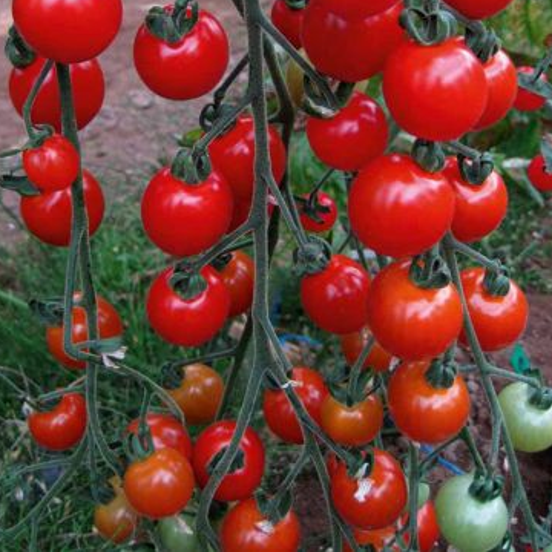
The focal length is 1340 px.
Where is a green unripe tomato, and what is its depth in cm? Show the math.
Position in the image: (529, 419)
Edge pixels: (505, 387), (551, 445)
Size in the image = sqrt((551 - 505)^2 + (445 - 387)^2) = 74 px
Actual size ≈ 2.5 cm
Depth = focal length * actual size / size in the image = 1340 * 2.5 / 74 = 45.3 cm
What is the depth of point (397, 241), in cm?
34.5
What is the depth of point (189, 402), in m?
0.472
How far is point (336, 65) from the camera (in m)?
0.353
